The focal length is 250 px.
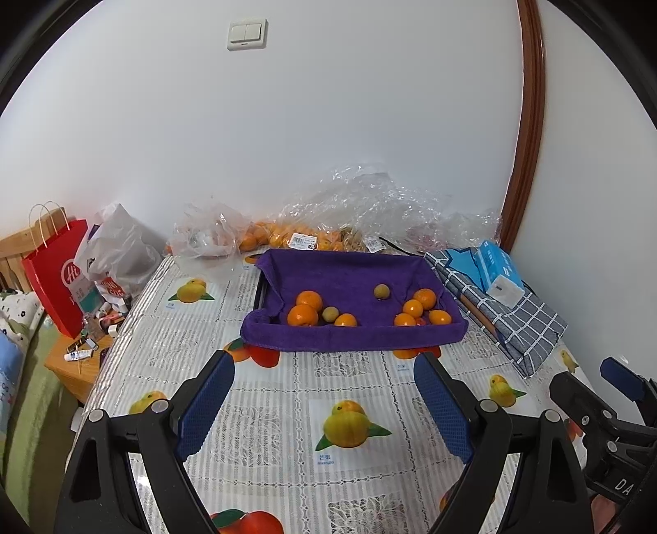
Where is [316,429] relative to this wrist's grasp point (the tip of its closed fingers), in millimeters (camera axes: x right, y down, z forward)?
(-8, 127, 119)

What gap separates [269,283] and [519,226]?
769 mm

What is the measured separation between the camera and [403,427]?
25.4 cm

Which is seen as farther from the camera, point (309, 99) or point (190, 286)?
point (309, 99)

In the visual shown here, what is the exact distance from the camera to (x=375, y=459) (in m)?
0.222

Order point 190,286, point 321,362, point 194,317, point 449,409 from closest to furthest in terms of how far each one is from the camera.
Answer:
point 449,409
point 321,362
point 194,317
point 190,286

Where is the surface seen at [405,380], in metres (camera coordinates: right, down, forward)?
(0.109, 0.129, 0.312)

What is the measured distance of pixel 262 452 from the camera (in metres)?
0.220

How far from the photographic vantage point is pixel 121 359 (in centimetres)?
27.5

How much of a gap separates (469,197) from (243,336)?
693 mm

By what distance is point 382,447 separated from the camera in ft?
0.763

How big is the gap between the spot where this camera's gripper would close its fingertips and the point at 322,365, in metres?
0.209

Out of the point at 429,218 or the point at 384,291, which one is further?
the point at 429,218

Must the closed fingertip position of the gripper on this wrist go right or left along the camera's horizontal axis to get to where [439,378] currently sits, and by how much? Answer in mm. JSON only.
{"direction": "right", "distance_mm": 46}

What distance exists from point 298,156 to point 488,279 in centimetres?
50.5

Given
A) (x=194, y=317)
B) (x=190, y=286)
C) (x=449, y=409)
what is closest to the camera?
(x=449, y=409)

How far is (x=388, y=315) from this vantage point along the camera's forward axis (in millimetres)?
408

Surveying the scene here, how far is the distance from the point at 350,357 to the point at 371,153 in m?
0.473

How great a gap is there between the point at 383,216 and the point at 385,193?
0.197 ft

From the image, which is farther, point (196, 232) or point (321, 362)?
point (196, 232)

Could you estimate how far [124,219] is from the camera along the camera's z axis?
0.435 metres

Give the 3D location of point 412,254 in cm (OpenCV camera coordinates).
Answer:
(19.9, -6.8, 54.3)

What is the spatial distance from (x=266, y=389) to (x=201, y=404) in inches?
9.05

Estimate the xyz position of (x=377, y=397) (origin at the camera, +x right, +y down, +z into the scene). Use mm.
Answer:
(68, 141, 292)

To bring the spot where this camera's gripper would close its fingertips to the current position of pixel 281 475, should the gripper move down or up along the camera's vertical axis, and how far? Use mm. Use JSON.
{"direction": "down", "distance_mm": 159}

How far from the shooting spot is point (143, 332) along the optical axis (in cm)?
32.4

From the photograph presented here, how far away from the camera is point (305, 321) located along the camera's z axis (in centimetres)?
34.0
